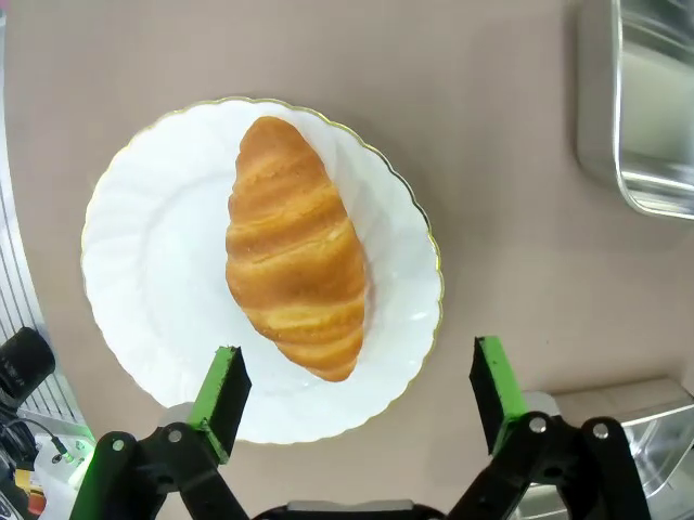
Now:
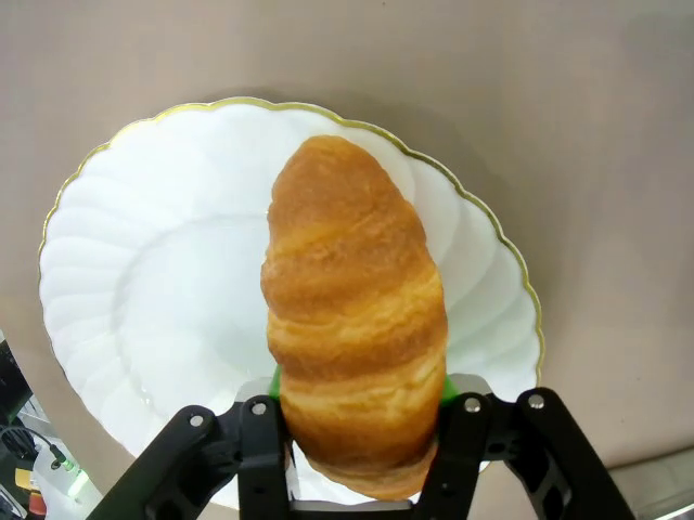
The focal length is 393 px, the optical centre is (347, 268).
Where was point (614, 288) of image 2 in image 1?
[496, 214]
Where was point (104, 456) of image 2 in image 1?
[112, 403]
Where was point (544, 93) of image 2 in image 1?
[419, 84]
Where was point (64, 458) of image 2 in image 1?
[65, 450]
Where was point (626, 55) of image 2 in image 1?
[478, 52]
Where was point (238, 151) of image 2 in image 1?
[232, 129]
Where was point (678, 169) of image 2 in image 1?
[533, 124]
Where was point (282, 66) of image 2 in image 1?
[258, 80]
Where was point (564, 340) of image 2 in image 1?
[464, 257]
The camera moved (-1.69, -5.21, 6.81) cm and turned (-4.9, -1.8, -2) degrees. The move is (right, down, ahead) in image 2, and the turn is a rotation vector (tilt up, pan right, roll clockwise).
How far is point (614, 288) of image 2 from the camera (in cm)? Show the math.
In image 1: (496, 214)
Lens distortion: too large to triangulate
Depth by eye: about 13.3 cm
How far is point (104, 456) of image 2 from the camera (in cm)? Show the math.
In image 1: (112, 403)
Lens distortion: too large to triangulate
Depth by eye: about 21.9 cm
